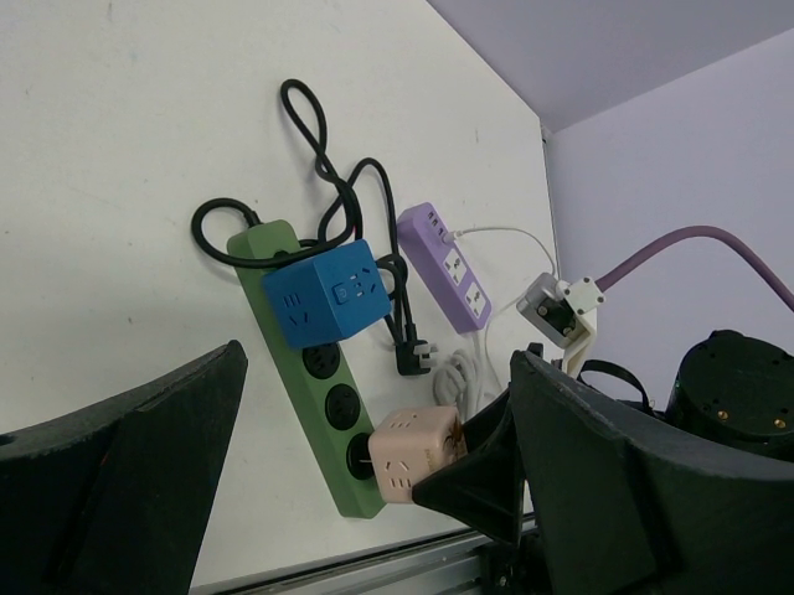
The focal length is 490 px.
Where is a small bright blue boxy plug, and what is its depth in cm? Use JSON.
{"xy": [326, 296], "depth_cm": 31.9}
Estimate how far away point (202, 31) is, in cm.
39.2
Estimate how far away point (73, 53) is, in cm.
31.4
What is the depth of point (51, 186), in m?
0.29
